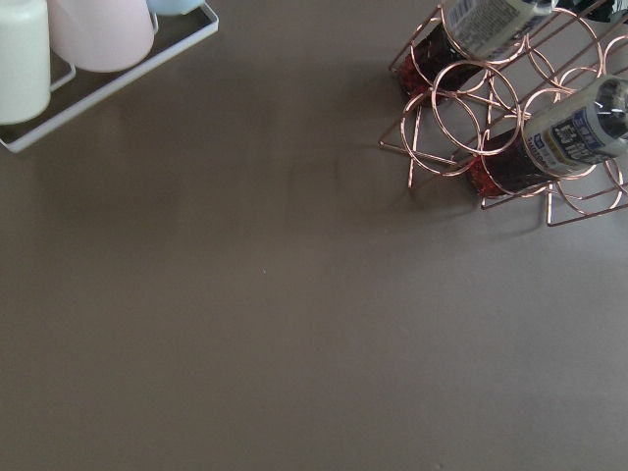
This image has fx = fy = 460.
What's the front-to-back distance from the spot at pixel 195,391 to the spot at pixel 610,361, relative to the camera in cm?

16.2 centimetres

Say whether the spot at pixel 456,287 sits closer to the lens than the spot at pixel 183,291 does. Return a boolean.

false

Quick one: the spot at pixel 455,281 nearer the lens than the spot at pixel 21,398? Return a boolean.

false

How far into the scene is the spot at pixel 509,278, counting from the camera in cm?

49.9 centimetres

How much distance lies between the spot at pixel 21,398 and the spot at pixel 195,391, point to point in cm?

12.5 centimetres

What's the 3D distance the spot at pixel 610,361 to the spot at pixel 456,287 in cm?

23.2 centimetres

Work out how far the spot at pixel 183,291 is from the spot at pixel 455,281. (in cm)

27.2 centimetres

